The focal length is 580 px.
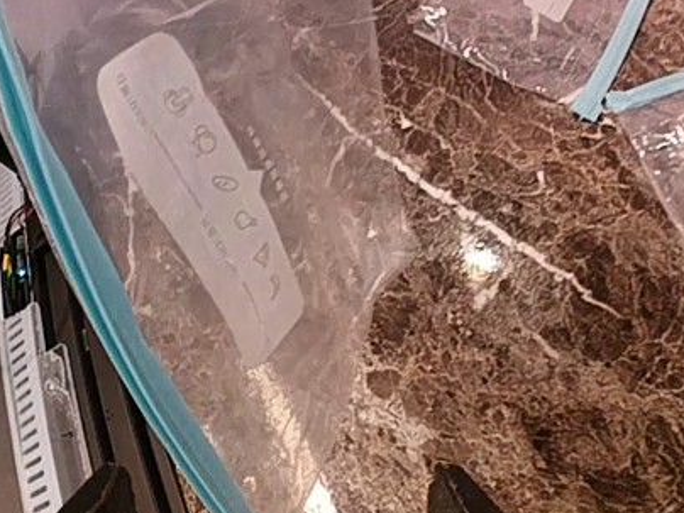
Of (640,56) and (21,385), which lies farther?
(21,385)

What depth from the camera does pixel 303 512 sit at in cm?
27.2

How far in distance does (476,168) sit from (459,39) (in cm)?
8.9

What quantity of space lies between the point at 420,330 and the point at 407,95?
0.155 m

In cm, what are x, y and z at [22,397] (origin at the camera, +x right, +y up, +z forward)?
(-22.8, -10.7, 37.0)

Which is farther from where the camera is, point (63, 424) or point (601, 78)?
point (63, 424)

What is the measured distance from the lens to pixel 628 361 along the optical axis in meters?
0.245

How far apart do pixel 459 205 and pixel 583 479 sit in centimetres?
15.7

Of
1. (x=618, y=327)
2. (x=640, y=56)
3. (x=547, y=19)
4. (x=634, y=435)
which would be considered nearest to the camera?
(x=634, y=435)

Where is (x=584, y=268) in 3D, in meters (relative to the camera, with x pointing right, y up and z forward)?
(0.121, -0.008, 0.272)

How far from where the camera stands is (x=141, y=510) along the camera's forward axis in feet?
0.981

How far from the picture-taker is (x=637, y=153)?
0.282 meters

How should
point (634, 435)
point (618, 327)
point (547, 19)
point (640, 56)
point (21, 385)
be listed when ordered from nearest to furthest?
point (634, 435) → point (618, 327) → point (640, 56) → point (547, 19) → point (21, 385)

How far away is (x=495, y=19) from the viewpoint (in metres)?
0.341

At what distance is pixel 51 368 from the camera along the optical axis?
368 mm

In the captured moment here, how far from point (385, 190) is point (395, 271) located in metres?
0.052

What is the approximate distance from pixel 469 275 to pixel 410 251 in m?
0.037

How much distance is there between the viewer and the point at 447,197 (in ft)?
1.045

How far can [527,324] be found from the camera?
27.3 centimetres

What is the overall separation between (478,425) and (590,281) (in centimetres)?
8.7

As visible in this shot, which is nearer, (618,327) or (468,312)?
(618,327)

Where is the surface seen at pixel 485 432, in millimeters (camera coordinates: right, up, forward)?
(67, -82, 258)

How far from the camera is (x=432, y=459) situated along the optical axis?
26.1cm
